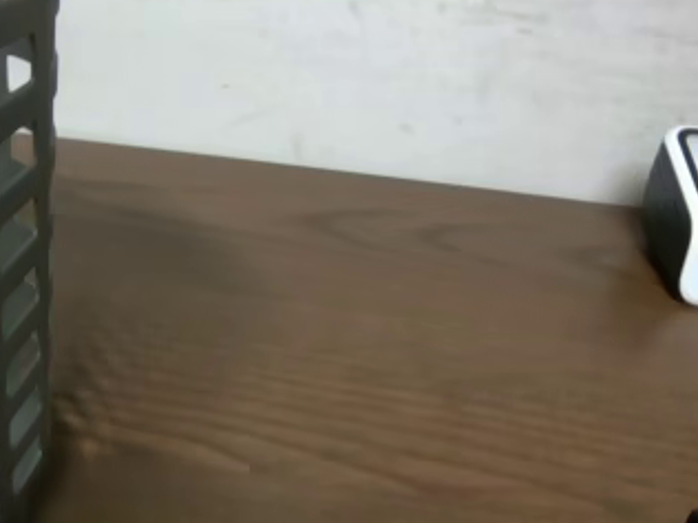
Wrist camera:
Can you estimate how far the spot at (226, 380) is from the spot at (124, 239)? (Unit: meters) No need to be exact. 0.16 metres.
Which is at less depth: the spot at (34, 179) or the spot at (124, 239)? The spot at (34, 179).
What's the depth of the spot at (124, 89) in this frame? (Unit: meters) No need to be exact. 0.58 metres.
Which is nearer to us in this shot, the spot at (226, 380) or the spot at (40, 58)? The spot at (40, 58).
